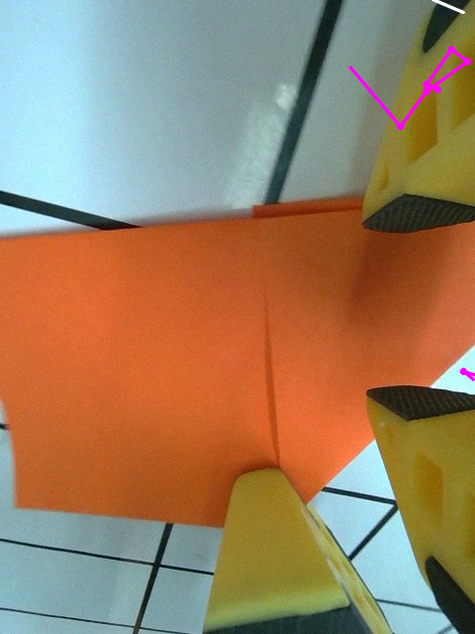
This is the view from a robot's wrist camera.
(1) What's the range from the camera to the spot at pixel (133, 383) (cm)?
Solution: 13.8 cm
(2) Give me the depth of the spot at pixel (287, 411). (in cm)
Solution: 14.1 cm
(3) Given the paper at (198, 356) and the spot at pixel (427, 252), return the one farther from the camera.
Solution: The paper at (198, 356)
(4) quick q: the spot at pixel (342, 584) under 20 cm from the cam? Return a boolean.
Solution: True
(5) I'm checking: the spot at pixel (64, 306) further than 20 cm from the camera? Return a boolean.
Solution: False
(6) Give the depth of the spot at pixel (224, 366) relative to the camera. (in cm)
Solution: 13.1 cm
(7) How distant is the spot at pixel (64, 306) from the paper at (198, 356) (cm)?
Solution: 4.5 cm
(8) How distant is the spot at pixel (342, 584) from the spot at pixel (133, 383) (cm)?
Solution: 8.7 cm
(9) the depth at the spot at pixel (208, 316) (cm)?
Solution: 12.1 cm
